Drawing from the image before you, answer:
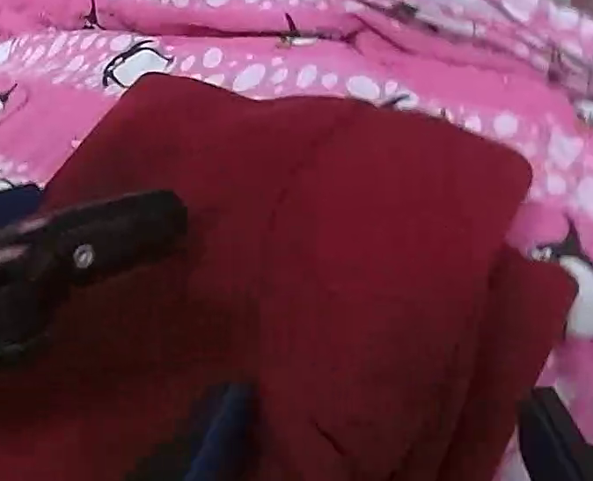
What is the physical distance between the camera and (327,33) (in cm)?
31.2

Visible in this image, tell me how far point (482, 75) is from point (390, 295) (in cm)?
19.4

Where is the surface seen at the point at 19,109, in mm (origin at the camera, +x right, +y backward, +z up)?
(-186, -319, 86)

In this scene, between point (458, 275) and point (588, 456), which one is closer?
point (588, 456)

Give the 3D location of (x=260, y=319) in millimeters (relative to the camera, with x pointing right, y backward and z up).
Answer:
(-9, -136, -20)

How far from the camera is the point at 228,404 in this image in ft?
0.336

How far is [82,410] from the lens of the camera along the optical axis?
0.128m

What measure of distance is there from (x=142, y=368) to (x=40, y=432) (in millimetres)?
35

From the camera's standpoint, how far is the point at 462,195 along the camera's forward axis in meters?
0.157

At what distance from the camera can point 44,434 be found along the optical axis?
0.125 meters

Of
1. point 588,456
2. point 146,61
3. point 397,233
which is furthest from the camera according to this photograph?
point 146,61

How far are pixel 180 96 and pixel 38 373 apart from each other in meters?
0.147

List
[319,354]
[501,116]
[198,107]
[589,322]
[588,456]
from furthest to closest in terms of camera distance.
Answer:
[501,116] → [198,107] → [589,322] → [319,354] → [588,456]

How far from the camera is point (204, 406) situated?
0.102 m

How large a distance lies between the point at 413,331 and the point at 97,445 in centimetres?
8.3

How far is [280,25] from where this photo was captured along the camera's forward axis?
31.8 cm

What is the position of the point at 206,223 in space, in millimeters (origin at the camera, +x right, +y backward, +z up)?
(-28, -167, 5)

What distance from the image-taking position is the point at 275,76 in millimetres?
311

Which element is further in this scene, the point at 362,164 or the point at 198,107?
the point at 198,107

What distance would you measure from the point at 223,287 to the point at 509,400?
86 millimetres

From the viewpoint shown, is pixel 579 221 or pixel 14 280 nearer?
pixel 14 280

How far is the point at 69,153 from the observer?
0.278m

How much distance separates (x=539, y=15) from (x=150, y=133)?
204mm
